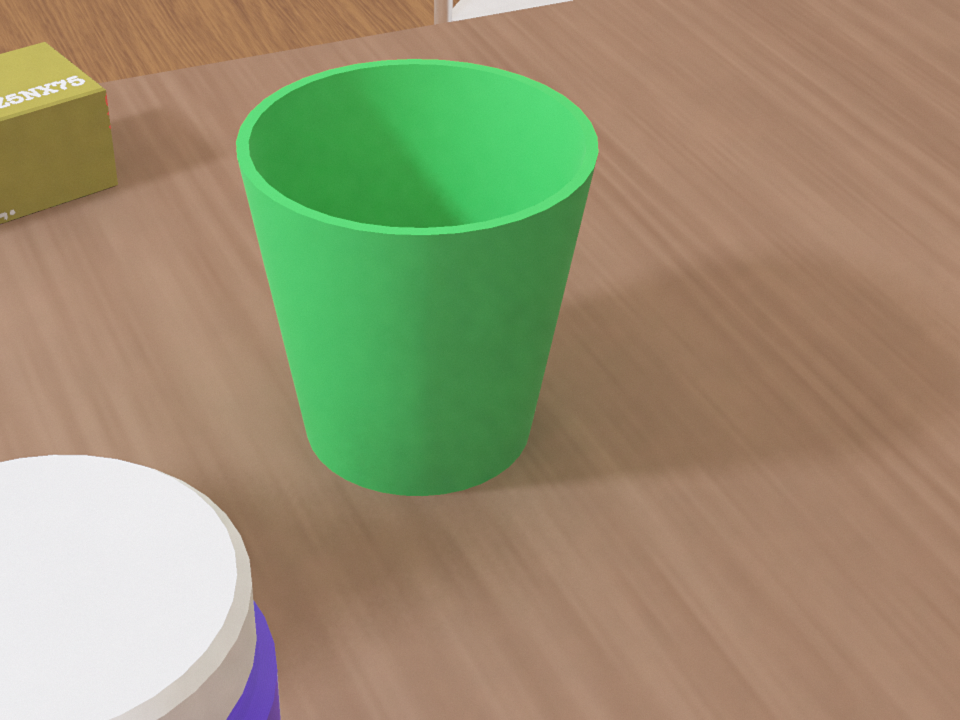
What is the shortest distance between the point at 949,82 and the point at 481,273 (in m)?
0.319

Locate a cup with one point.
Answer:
(417, 306)

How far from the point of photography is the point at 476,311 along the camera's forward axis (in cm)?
38.4

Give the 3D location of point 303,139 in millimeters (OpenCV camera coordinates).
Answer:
(-46, -57, 427)

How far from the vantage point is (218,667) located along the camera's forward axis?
0.728 feet

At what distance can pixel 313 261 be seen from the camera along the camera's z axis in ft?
1.244

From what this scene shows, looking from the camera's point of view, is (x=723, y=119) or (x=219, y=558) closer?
(x=219, y=558)

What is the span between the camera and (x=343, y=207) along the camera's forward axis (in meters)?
0.444

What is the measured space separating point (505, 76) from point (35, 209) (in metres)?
0.187

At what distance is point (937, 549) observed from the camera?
415 mm

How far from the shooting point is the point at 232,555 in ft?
0.776

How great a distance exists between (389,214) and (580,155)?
0.068 metres

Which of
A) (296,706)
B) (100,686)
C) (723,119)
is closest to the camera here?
(100,686)

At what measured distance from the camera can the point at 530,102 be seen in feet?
1.396

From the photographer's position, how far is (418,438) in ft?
1.350

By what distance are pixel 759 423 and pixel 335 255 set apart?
5.63 inches

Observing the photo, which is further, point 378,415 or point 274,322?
point 274,322

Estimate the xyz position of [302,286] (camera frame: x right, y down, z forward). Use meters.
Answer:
(-0.042, -0.017, 0.389)
